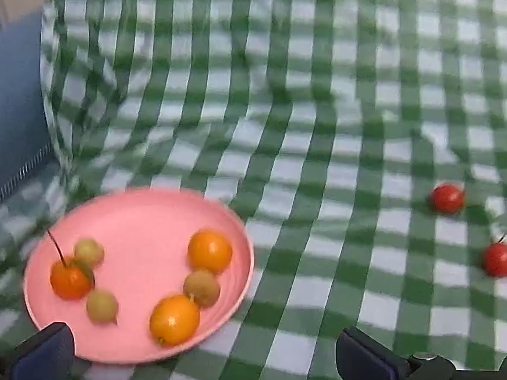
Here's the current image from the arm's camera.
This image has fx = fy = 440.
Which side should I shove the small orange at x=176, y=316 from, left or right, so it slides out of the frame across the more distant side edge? left
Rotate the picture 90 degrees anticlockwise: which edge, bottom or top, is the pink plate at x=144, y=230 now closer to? bottom
